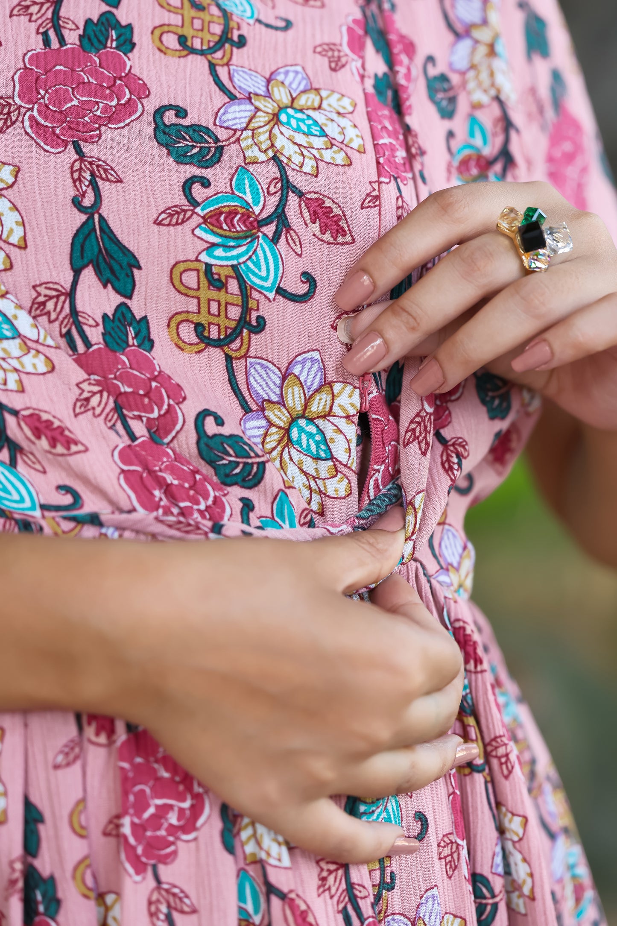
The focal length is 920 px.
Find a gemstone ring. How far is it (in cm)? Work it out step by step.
Pixel: (535, 236)
Edges: (501, 213), (568, 253)
Size in the image = sqrt((568 - 501)**2 + (253 - 213)**2) = 78 px
Physical size ~ 2.5 cm
Depth = focal length * physical size / size in the image = 920 * 2.5 / 78 = 29.5 cm
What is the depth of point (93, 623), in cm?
25.1
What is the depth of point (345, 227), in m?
0.297
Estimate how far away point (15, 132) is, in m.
0.282
